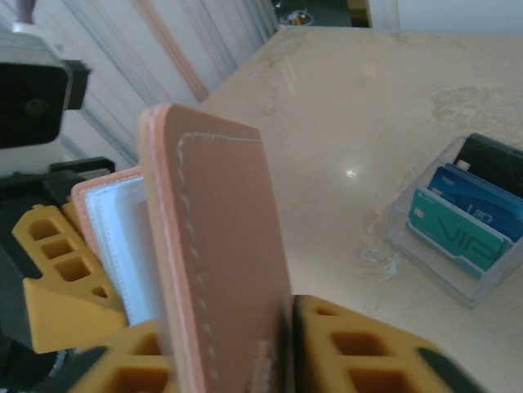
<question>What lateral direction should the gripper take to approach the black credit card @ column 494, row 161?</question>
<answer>Right.</answer>
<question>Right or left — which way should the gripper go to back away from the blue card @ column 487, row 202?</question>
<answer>Left.</answer>
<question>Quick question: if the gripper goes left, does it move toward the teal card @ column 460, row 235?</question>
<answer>No.</answer>
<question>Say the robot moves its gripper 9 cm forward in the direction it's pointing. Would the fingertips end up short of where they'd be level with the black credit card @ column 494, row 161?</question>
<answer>Yes.</answer>
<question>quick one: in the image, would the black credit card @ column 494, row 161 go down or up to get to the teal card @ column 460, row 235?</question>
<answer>Down.</answer>
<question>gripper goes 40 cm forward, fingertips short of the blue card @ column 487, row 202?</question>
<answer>No.</answer>
